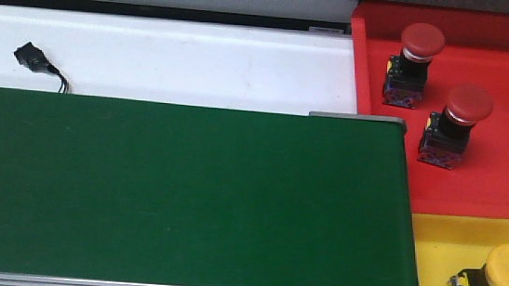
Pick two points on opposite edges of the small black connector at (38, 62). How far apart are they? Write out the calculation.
True size ~ 6.4 cm
Edge pixels: (18, 47), (69, 86)
Size in pixels = sqrt((69 - 18)**2 + (86 - 47)**2) = 64 px
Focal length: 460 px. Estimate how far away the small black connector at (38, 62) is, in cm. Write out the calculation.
Distance from the camera = focal length * true size / size in pixels = 460 * 6.4 / 64 = 46.0 cm
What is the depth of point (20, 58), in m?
0.453
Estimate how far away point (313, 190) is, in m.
0.337
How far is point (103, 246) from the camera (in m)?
0.305
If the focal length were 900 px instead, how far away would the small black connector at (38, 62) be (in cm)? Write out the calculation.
Distance from the camera = focal length * true size / size in pixels = 900 * 6.4 / 64 = 90.0 cm
